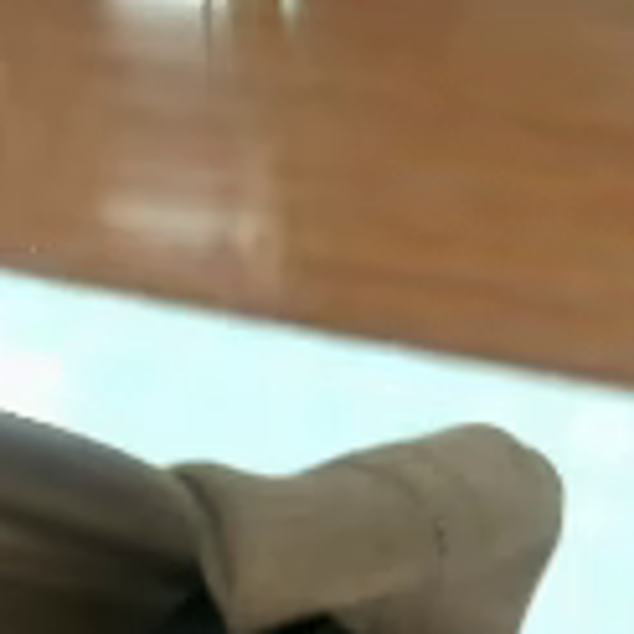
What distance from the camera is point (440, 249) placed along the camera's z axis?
993mm

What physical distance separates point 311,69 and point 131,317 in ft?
1.187

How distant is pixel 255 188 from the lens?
1.049m

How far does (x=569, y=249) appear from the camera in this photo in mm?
991

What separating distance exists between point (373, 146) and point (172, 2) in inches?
12.46

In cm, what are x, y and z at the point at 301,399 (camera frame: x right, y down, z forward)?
(-1.2, 6.2, 88.1)

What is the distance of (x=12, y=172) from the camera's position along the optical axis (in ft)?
3.500

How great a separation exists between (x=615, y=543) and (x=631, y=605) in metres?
0.046

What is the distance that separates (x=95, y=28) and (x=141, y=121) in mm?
168

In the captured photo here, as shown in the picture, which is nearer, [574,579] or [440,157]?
[574,579]

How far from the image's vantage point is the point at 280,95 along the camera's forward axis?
1.142 metres

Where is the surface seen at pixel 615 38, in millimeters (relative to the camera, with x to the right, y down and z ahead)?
(291, -272, 1197)

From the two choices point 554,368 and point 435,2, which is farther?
point 435,2

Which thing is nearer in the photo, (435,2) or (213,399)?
(213,399)

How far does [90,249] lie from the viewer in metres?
0.996

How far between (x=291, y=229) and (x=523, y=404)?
26.0cm

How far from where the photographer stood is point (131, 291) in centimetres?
96.2

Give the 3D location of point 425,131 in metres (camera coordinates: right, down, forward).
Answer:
(0.098, -0.170, 1.101)

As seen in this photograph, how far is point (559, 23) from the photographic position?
121.7 cm

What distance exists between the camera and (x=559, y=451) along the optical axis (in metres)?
0.849

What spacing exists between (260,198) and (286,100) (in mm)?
144
